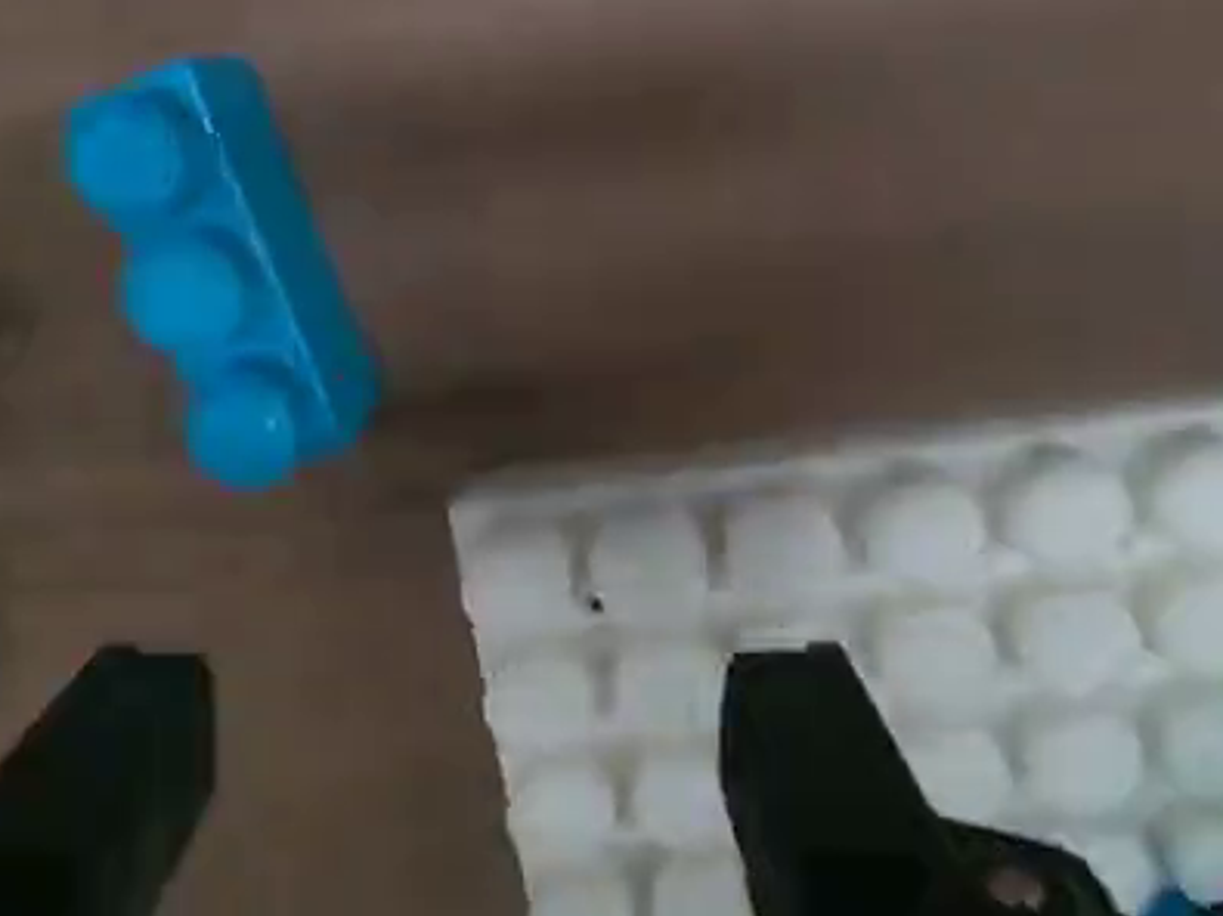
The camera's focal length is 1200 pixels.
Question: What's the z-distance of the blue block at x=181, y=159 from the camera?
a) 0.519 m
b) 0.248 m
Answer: b)

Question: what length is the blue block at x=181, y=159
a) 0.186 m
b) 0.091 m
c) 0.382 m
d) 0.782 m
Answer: b)

